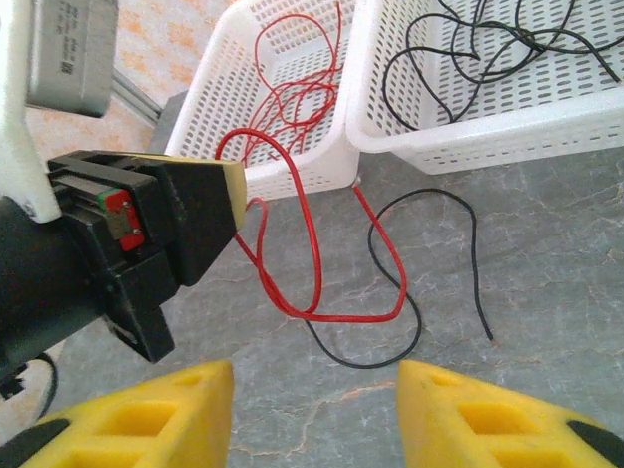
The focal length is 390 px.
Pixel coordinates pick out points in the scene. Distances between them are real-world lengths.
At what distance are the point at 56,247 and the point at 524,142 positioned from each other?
0.309 meters

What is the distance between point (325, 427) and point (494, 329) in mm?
166

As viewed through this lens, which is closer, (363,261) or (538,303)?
(538,303)

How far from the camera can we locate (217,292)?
1.606ft

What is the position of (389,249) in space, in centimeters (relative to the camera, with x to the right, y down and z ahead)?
(7.7, 1.6, 38.4)

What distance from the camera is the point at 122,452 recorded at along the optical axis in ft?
0.190

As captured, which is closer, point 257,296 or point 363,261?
point 363,261

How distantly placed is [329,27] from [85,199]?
546mm

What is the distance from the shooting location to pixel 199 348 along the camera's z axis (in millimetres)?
465

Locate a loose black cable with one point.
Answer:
(473,258)

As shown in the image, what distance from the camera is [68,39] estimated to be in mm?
122

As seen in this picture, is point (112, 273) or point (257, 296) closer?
point (112, 273)

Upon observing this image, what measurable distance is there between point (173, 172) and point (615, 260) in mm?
306

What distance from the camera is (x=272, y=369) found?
0.398m

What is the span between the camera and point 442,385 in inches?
3.02

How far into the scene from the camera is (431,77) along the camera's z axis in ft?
1.449

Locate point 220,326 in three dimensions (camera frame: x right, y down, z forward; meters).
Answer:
(-0.109, 0.110, 0.462)

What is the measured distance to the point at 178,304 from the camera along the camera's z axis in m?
0.521
